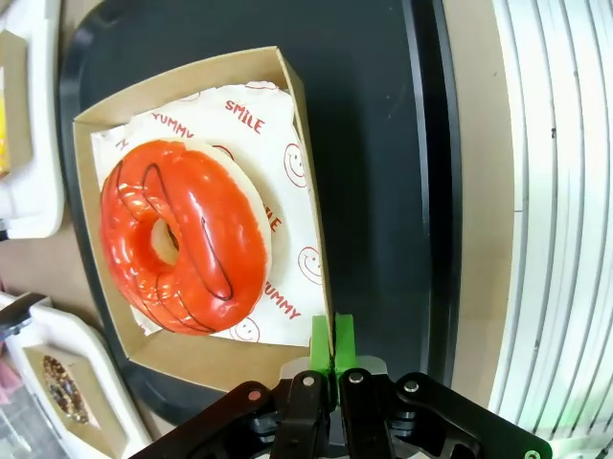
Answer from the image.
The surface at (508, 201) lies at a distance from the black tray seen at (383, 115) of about 3.0 inches.
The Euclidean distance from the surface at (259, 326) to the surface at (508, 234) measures 5.6 inches.
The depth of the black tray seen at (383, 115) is 6.2 inches.
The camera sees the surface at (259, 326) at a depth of 7.3 inches.
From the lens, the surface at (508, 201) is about 6.1 inches away.
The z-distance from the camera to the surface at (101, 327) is 11.0 inches.
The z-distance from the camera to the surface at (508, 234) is 6.2 inches.
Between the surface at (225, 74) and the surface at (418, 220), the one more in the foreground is the surface at (225, 74).
